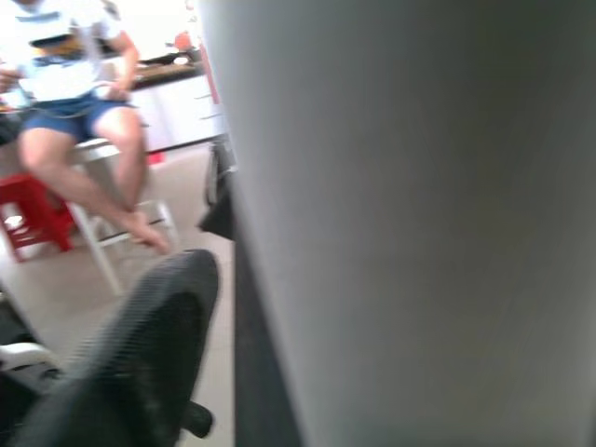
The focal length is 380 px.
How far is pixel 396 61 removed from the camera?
0.057 m

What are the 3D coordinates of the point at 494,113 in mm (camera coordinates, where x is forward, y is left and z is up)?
(56, -29, 16)

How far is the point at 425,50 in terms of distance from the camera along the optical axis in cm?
5.2

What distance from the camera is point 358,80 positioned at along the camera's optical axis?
0.207 feet

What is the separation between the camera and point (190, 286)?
0.077 metres

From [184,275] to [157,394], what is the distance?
0.023 metres

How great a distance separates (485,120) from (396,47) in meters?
0.018

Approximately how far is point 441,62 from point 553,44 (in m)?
0.018

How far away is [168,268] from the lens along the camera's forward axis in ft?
0.265

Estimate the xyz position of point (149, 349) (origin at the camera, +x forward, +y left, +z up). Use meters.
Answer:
(0.066, 0.026, -0.023)

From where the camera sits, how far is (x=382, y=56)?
0.058 m

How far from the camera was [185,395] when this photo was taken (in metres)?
0.072

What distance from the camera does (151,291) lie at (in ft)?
0.244

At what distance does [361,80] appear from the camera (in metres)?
0.063

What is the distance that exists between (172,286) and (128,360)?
1.6cm

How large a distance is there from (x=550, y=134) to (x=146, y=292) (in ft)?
0.253

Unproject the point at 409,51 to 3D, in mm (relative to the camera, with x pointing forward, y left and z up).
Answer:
(54, -16, 24)
